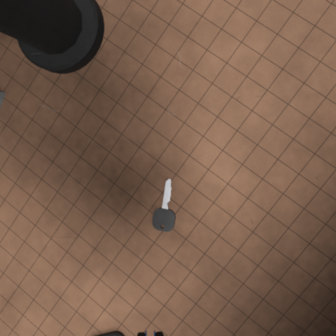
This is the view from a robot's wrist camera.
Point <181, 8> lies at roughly 36.7 centimeters from the camera.
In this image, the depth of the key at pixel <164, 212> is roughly 37.5 centimeters.
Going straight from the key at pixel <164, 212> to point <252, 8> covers 20.8 centimeters.
